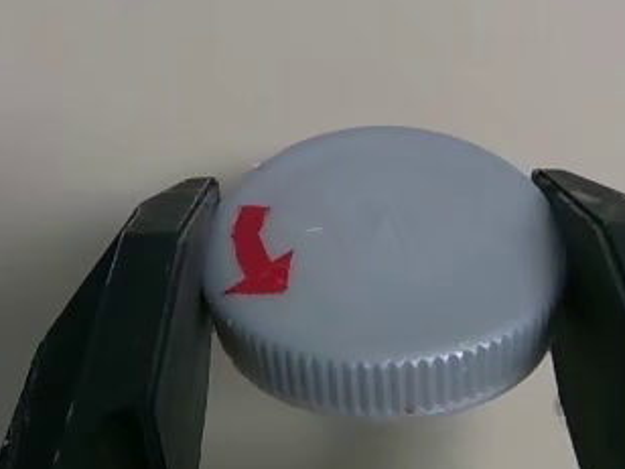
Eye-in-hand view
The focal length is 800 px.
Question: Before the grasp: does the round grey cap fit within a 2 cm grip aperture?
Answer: no

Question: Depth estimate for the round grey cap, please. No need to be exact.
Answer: 10 cm

